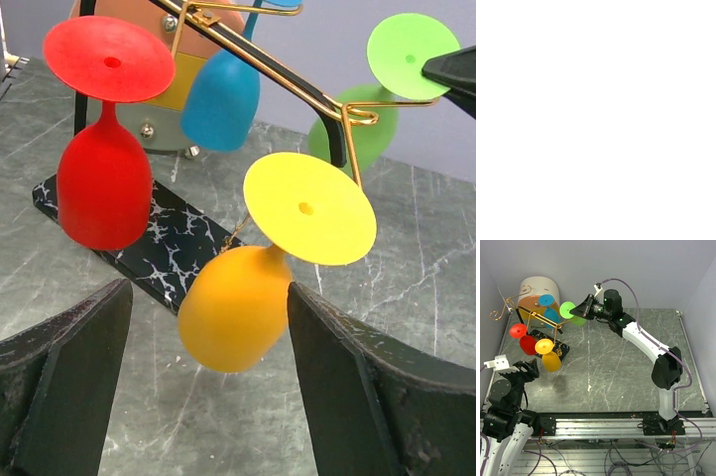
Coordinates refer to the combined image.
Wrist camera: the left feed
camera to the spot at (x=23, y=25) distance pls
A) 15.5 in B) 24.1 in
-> B
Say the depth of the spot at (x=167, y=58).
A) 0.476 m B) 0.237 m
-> B
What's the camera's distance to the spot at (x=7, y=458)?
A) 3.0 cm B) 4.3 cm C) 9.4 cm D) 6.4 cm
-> D
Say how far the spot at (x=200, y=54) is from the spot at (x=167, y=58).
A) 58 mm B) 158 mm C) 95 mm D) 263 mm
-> D
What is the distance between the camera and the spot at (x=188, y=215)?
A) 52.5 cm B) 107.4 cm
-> A
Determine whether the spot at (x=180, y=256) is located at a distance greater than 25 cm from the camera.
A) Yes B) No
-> A
